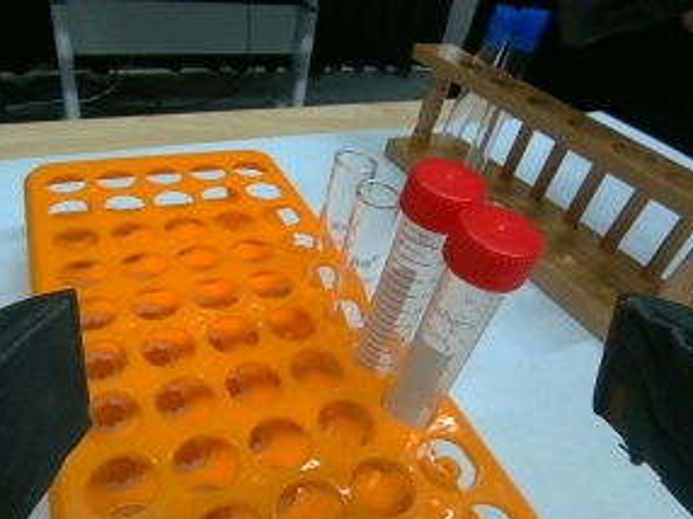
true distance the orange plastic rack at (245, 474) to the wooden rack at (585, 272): 25 cm.
